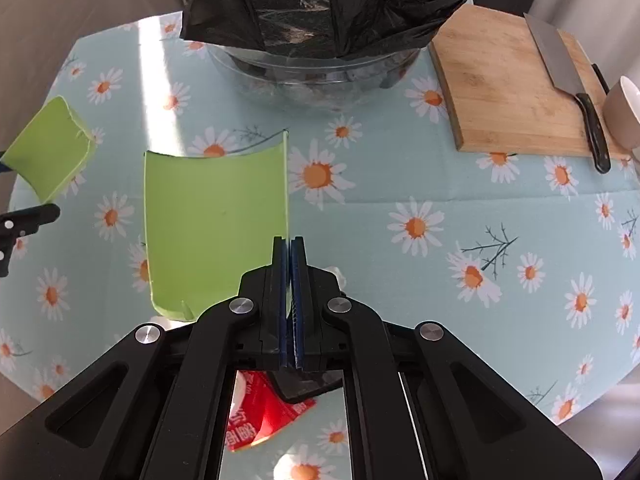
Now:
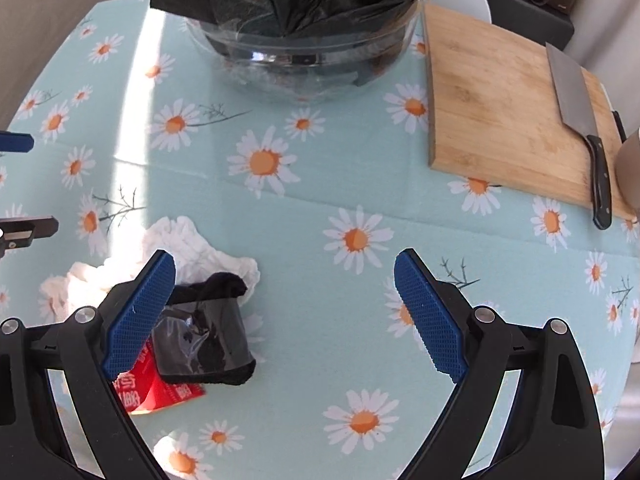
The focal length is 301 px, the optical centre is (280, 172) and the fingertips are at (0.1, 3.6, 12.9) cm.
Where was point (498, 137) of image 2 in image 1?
[507, 112]
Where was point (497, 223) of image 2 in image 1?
[521, 187]
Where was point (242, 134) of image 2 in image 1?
[287, 152]
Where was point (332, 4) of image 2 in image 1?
[384, 25]
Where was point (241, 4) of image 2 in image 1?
[297, 30]
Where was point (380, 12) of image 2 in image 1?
[429, 31]
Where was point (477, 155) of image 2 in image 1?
[496, 132]
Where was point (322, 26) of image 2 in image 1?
[377, 46]
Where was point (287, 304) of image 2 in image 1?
[373, 298]
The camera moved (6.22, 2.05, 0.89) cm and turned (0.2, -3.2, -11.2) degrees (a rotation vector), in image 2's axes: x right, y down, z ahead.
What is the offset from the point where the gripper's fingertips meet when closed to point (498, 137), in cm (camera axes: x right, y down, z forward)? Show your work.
In image 1: (507, 112)
Lens distortion: too large to triangulate
Depth by eye: about 23.7 cm
Right of the camera: about 21.5 cm
Down from the camera: about -3.4 cm
From the fingertips = (right, down, depth) - fingertips = (21.5, -3.4, 23.7) - (0.1, 3.6, 12.9) = (21.4, -7.0, 10.8) cm
If I closed now, would that point be between the fingertips? no
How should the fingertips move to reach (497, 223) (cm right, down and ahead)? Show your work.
In image 1: (521, 187)
Lens distortion: too large to triangulate
Depth by eye: about 21.9 cm
Right of the camera: about 19.9 cm
Down from the camera: about 4.7 cm
From the fingertips = (right, down, depth) - fingertips = (19.9, 4.7, 21.9) - (0.1, 3.6, 12.9) = (19.8, 1.1, 9.0) cm
If I closed now, would that point be between the fingertips? no
